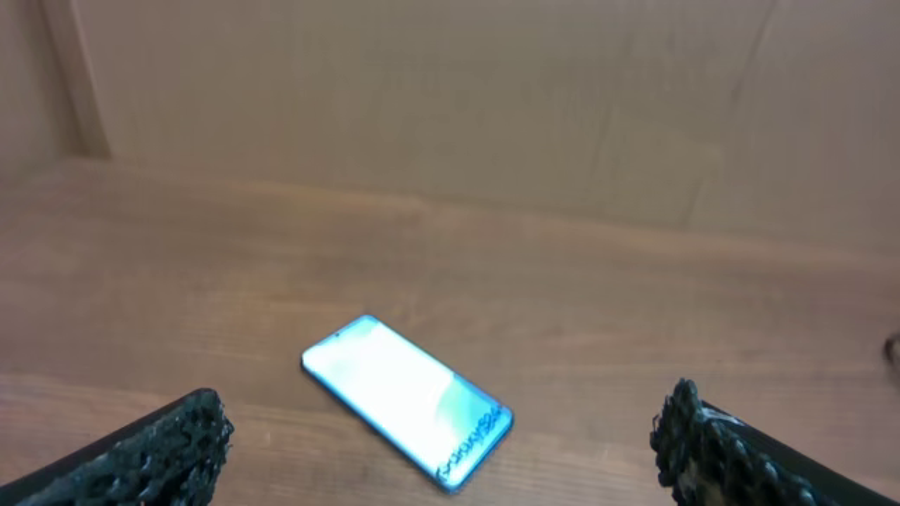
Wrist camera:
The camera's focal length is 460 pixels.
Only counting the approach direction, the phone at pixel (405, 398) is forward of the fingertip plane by 17.9 cm.
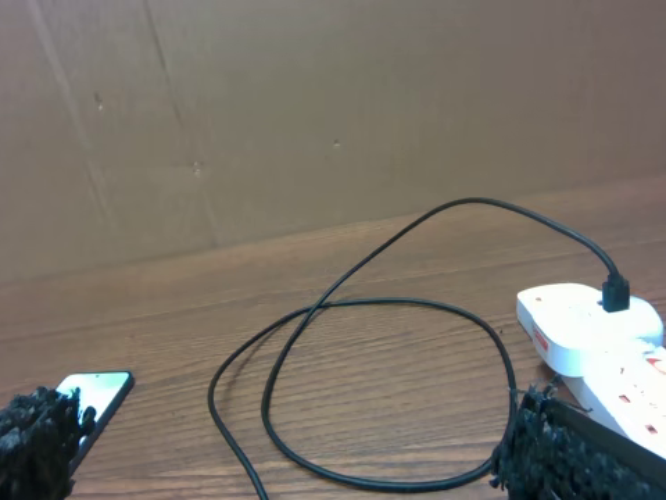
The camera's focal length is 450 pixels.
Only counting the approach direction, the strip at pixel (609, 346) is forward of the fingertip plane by 15.5 cm.
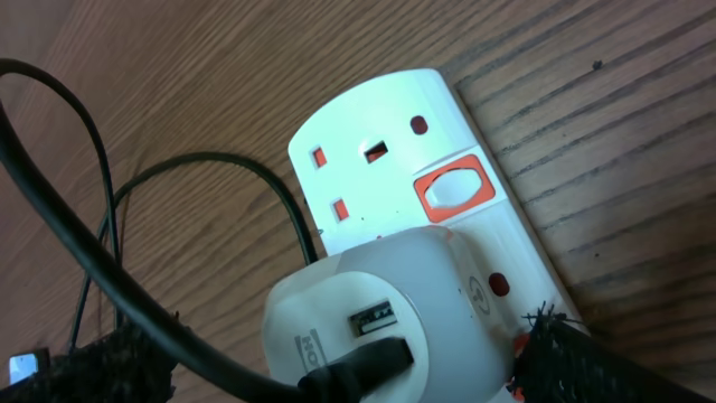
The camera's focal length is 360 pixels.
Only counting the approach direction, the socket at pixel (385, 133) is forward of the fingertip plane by 5.1 cm.
